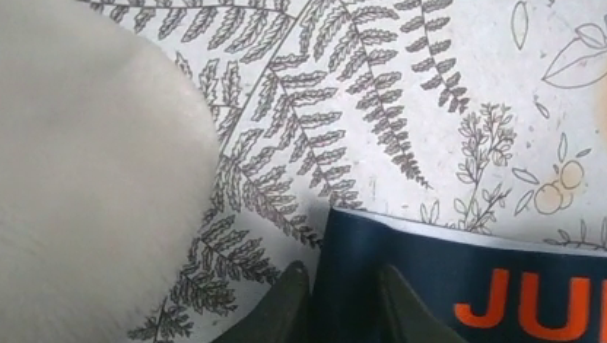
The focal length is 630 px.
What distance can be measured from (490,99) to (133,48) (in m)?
0.095

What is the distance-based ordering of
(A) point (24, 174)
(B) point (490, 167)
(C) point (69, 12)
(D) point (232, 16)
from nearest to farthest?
(A) point (24, 174) → (C) point (69, 12) → (D) point (232, 16) → (B) point (490, 167)

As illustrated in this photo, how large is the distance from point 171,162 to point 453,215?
8.8 cm

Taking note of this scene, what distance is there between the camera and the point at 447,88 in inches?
6.39

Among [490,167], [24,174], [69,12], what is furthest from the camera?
[490,167]

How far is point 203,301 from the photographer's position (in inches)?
5.88

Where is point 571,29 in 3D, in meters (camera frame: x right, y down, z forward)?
(0.075, -0.040, 0.172)

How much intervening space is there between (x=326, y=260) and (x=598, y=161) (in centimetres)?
8.9

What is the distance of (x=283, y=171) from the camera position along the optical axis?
0.152m

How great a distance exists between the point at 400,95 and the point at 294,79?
2.8 cm

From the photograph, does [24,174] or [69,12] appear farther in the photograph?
[69,12]

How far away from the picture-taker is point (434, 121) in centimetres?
16.2

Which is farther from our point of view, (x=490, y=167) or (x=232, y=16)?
(x=490, y=167)

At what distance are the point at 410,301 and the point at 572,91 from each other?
0.095 metres

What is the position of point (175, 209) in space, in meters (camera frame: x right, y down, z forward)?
(-0.020, 0.006, 0.103)

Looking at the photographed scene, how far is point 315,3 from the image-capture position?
0.150 m

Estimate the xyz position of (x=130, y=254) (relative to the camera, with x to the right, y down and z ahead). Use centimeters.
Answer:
(-2.5, 1.2, 9.2)

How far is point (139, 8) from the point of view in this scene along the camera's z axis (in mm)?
140

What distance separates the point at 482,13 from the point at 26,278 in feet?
0.424

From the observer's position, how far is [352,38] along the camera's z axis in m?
0.154

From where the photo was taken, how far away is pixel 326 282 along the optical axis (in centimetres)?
15.2

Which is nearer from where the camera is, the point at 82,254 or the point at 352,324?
the point at 82,254

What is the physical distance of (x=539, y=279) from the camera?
0.504 ft
